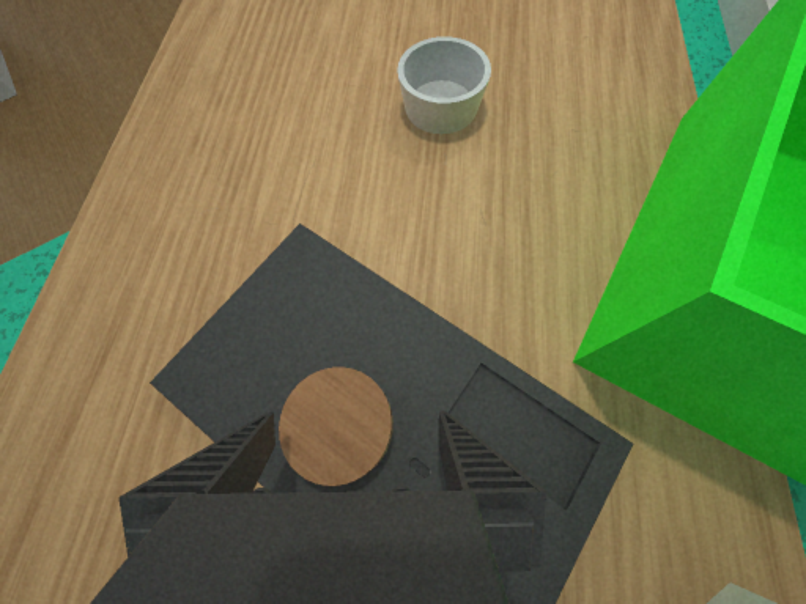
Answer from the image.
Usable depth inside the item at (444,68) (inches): 1.1
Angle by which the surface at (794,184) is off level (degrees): 0
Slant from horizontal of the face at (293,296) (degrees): 0
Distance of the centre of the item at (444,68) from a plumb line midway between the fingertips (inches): 9.0
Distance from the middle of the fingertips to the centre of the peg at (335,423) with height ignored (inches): 0.5
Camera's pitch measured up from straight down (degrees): 21
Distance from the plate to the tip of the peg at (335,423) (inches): 0.6
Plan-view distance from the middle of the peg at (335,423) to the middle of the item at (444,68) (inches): 9.0
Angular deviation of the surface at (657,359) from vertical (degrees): 0
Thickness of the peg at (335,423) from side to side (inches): 2.1
